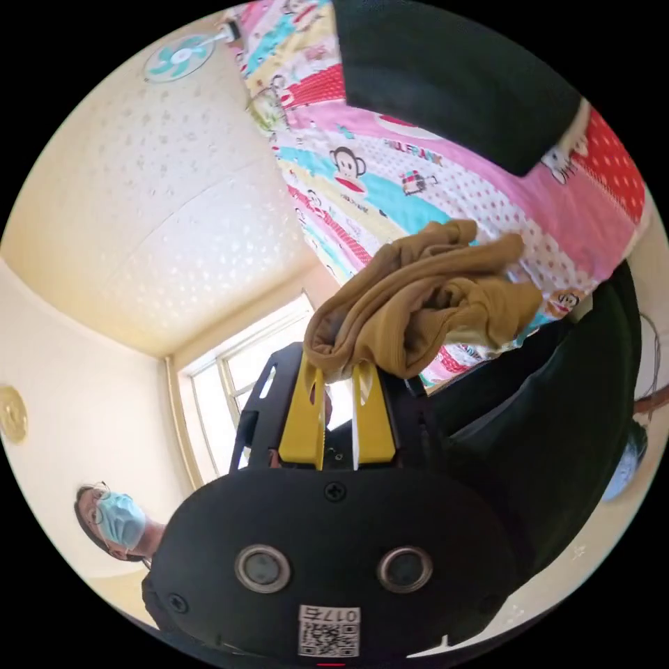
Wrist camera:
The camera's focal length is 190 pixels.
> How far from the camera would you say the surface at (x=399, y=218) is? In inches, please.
15.8 in
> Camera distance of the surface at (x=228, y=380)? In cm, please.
207.6 cm
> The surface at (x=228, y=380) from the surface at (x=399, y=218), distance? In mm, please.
2304 mm
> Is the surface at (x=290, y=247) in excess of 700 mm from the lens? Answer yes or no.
yes
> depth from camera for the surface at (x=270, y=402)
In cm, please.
7.6 cm
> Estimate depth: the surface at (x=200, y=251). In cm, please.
117.0 cm
